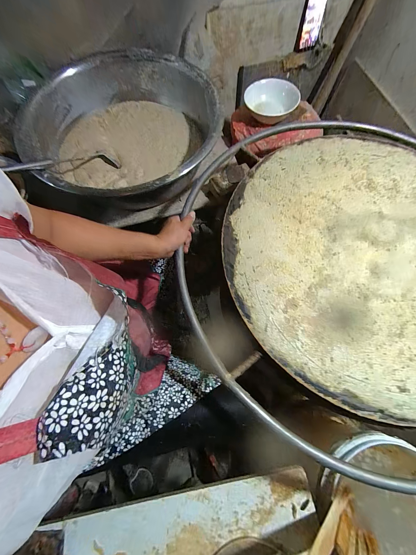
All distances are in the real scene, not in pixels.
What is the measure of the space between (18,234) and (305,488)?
2.197ft

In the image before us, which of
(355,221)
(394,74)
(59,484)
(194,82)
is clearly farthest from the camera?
(394,74)

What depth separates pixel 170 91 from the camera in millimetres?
841

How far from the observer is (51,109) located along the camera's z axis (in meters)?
0.789

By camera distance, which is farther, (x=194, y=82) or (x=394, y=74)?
(x=394, y=74)

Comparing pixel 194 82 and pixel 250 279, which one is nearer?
pixel 250 279

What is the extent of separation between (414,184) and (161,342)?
0.754 metres

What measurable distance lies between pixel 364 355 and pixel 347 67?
1.239m

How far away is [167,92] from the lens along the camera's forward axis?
0.853 meters

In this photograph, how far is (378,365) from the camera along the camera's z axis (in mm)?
398

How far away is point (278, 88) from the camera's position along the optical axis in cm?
81.3

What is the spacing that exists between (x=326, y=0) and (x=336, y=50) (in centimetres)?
16.1

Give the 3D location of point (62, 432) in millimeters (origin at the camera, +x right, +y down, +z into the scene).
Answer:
(-125, 133, 195)

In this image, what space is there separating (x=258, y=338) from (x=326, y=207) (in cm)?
33.1

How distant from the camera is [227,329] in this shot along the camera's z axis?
46.88 inches

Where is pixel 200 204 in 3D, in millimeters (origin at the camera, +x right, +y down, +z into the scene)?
(-25, -257, 794)

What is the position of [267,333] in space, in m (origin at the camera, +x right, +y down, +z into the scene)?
(0.109, 0.103, 0.417)

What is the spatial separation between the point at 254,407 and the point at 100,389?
270 mm

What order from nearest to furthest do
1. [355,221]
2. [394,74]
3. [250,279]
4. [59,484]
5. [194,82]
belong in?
[59,484] → [250,279] → [355,221] → [194,82] → [394,74]

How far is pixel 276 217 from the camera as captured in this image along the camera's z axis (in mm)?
494

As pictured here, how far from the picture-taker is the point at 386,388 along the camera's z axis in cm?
38.7

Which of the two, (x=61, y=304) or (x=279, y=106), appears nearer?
(x=61, y=304)

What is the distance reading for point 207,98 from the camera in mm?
750
